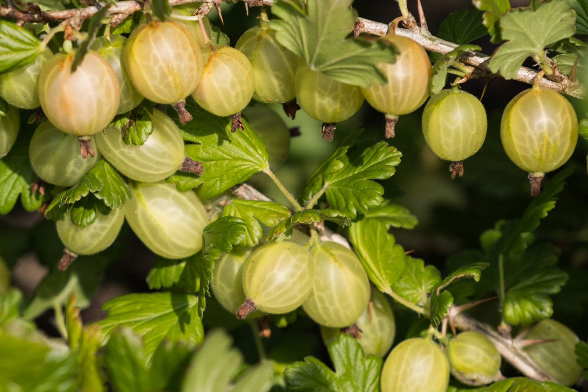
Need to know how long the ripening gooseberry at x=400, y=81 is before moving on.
around 2.3cm
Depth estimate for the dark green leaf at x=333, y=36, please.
around 21.7cm
